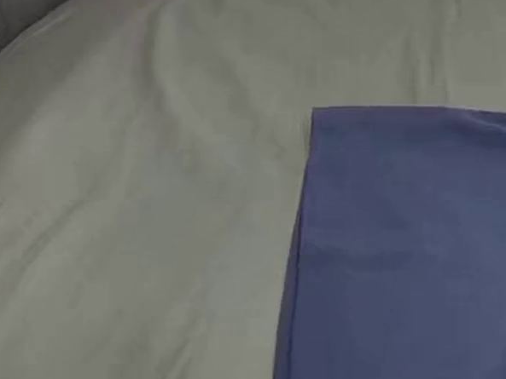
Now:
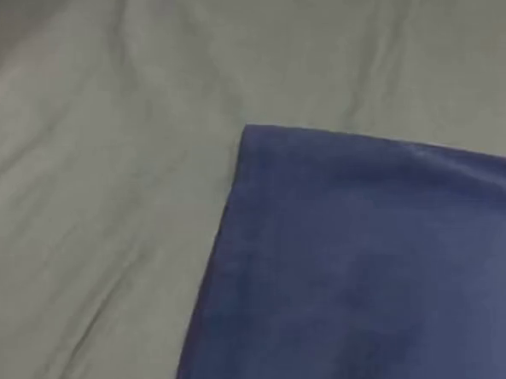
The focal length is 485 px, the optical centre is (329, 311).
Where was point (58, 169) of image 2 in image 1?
[111, 222]
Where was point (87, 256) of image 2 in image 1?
[156, 313]
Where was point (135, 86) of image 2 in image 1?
[179, 129]
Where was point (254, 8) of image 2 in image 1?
[288, 40]
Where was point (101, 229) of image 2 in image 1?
[167, 283]
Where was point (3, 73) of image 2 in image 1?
[37, 123]
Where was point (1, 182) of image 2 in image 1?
[51, 238]
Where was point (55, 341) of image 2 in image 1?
out of view
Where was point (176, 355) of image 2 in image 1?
out of view
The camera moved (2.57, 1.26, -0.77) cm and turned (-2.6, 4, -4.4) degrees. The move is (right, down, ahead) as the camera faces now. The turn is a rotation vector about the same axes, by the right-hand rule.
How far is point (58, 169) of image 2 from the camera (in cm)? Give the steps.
In image 1: (111, 222)
Lens distortion: too large to triangulate
Depth ≈ 27.6 cm
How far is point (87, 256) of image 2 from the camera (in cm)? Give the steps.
In image 1: (156, 313)
Lens distortion: too large to triangulate
Depth ≈ 24.1 cm
